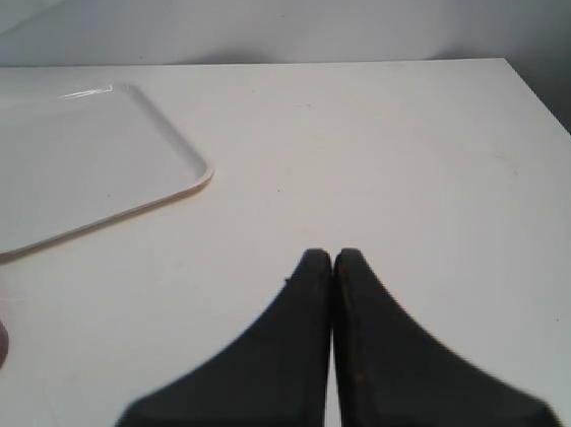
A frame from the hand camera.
Sideways, where's the white tray at pixel [92, 165] compared to the fingertips?
21.6 centimeters left, approximately.
tcp to the white tray at pixel [92, 165] along the approach axis, how far
34.9 centimeters forward.
